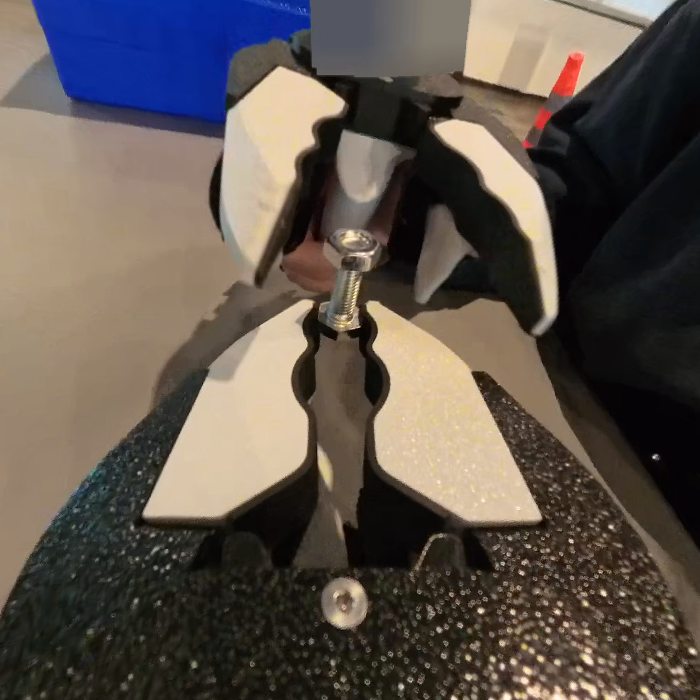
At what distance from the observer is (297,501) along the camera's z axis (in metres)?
0.07

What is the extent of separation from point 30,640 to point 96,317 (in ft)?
0.59

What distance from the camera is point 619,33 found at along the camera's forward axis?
11.562ft

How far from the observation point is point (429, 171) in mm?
135

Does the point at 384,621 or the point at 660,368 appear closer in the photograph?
the point at 384,621

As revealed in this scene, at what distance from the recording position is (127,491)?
0.07 meters

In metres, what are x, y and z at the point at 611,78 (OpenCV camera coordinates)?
(0.184, -0.193, 0.270)

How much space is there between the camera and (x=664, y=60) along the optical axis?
8.99 inches

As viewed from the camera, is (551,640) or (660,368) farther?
(660,368)

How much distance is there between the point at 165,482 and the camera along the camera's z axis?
0.226ft

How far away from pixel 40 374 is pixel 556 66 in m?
4.89

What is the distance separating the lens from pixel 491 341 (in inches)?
10.18

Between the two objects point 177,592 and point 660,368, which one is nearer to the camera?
point 177,592

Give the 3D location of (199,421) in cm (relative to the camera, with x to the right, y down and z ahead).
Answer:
(-3.1, 1.5, 8.1)

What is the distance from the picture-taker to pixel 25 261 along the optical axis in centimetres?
20.7

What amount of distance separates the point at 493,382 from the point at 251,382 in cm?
5.7

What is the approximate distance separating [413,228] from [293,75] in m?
0.09

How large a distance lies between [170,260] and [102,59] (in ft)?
0.75

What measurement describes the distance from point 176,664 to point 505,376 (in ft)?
0.74

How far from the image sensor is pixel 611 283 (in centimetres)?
23.2

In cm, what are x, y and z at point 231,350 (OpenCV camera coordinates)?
(-3.1, 0.0, 10.1)
